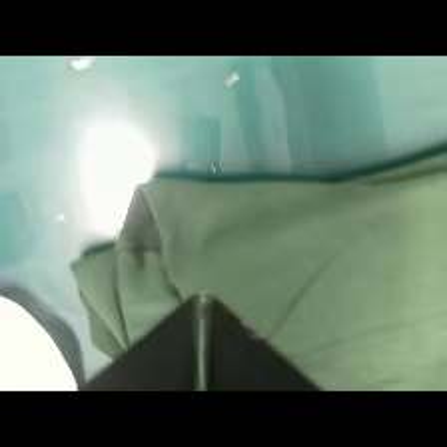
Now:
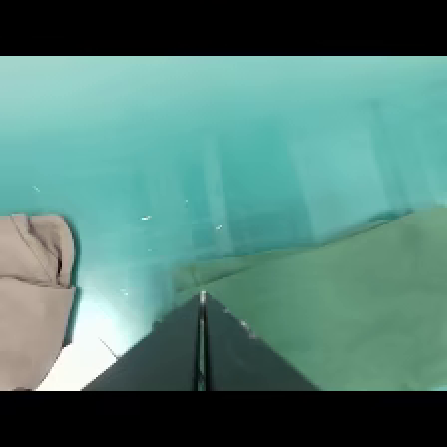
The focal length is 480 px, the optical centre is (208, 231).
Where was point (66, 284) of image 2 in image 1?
out of view
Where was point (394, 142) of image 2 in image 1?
out of view
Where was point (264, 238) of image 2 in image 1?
[321, 95]
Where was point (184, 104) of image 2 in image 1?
out of view
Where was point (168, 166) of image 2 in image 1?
out of view
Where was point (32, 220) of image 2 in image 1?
out of view
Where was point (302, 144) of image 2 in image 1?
out of view
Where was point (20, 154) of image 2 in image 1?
out of view
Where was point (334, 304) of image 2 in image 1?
out of view
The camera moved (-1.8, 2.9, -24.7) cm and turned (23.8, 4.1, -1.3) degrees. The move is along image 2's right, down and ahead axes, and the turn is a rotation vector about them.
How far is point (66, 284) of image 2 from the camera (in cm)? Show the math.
Match in image 1: out of view, so can't triangulate
Estimated depth ≈ 46.1 cm
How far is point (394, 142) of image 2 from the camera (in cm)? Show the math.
Match in image 1: out of view, so can't triangulate
Estimated depth ≈ 54.0 cm
